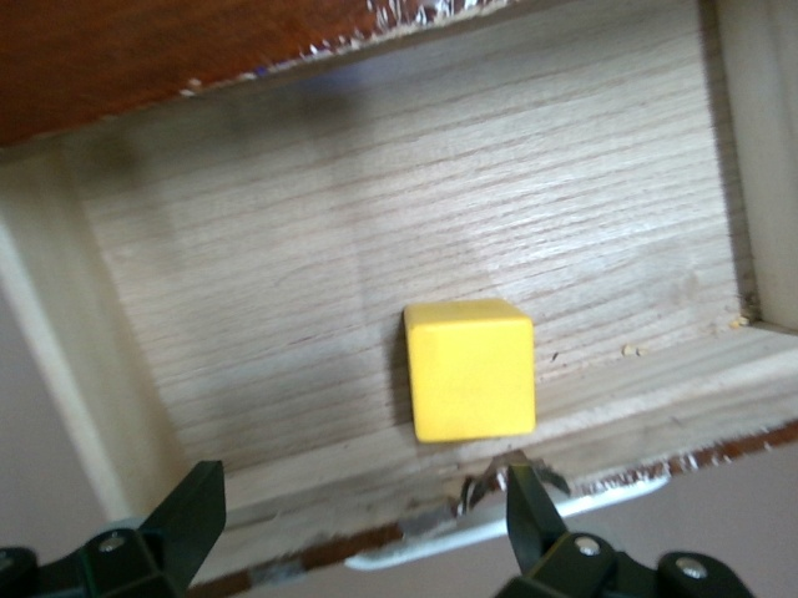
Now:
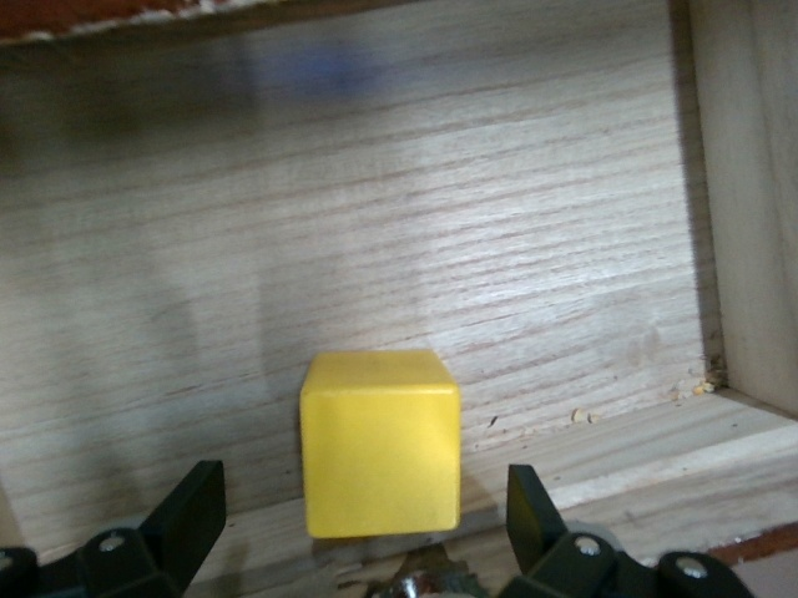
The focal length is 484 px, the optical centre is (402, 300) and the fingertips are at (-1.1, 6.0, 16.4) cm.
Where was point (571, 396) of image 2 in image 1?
[621, 333]
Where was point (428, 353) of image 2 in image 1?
[499, 300]
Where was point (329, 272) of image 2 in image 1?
[414, 238]
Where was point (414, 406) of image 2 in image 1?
[498, 335]
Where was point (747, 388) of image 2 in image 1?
[778, 318]
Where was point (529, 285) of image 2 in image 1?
[581, 240]
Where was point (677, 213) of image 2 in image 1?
[710, 170]
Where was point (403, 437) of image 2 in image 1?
[489, 360]
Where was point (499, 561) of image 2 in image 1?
[568, 456]
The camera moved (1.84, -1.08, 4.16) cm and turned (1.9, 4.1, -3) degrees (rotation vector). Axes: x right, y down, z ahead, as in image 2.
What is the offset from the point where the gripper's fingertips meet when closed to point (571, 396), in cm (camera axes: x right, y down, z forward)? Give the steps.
Same point in image 1: (621, 333)
Lens distortion: small
With the camera's turn undone = (621, 333) rotated by (-1.9, -4.1, 3) degrees = (579, 358)
Disparity in y = 358 - 396 = -38 px
Pixels from centre = 358 - 300 = 58 px
Depth = (focal length * move down - pixels from centre * move ahead) / disparity = (484 * (-1.08) - 58 * 4.16) / (-38) = (-522.72 - 241.28) / (-38) = -764 / (-38) = 20.1 cm
Right of the camera = (x - centre x) * depth / focal length = (571 - 402) * 20.1 / 484 = 7.0 cm
Down from the camera = (y - centre y) * depth / focal length = (396 - 300) * 20.1 / 484 = 4.0 cm
Offset = (right, down, depth) - fingertips = (7.0, 4.0, 20.1) - (-1.1, 6.0, 16.4) = (8.1, -2.0, 3.7) cm
Between the fingers? no
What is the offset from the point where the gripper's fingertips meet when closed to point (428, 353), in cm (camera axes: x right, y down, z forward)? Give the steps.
Same point in image 1: (499, 300)
Lens distortion: small
With the camera's turn undone = (499, 300) rotated by (-1.9, -4.1, 3) degrees = (463, 320)
Disparity in x = 463 - 428 = 35 px
Pixels from centre = 463 - 402 = 61 px
Depth = (focal length * move right - pixels from centre * move ahead) / disparity = (484 * 1.84 - 61 * 4.16) / 35 = (890.56 - 253.76) / 35 = 636.8 / 35 = 18.2 cm
Right of the camera = (x - centre x) * depth / focal length = (428 - 402) * 18.2 / 484 = 1.0 cm
Down from the camera = (y - centre y) * depth / focal length = (353 - 300) * 18.2 / 484 = 2.0 cm
Offset = (right, down, depth) - fingertips = (1.0, 2.0, 18.2) - (-1.1, 6.0, 16.4) = (2.1, -4.0, 1.8) cm
Between the fingers? no
